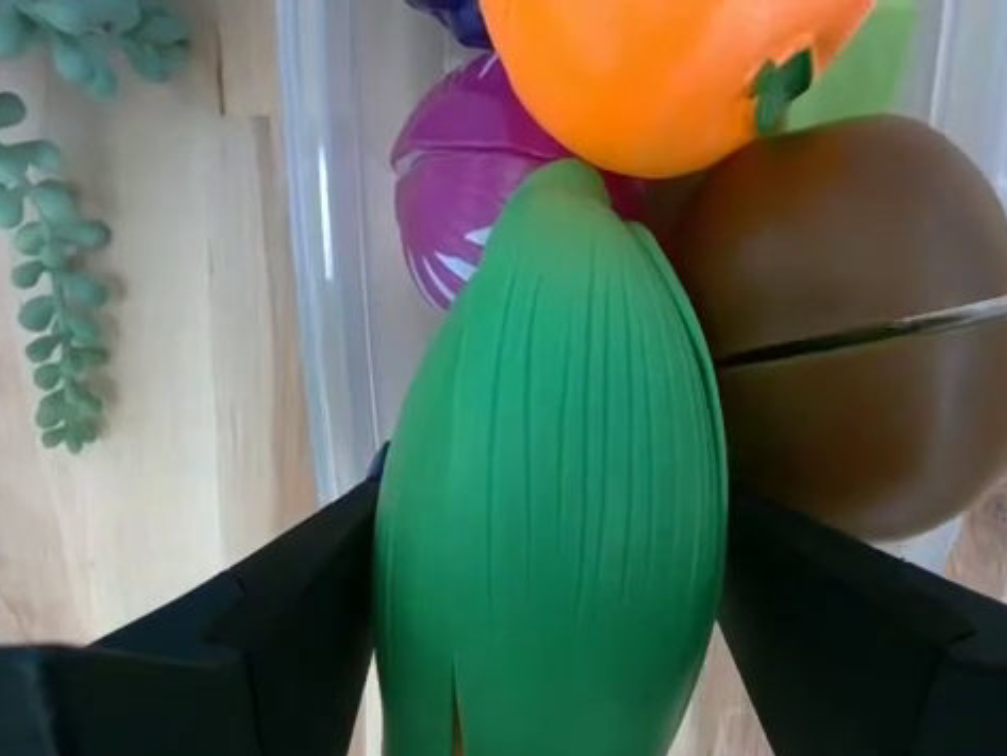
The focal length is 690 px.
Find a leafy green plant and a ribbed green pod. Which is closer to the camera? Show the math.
Leafy green plant: pixel (96, 33), depth ≈ 13.1 cm
Ribbed green pod: pixel (556, 497), depth ≈ 7.5 cm
Compare the depths: 7.5 < 13.1
Answer: ribbed green pod
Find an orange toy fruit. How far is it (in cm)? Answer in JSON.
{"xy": [654, 81], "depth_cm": 8.3}
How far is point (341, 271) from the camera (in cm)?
18.0
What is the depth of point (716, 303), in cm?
9.9
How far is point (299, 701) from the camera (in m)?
0.069
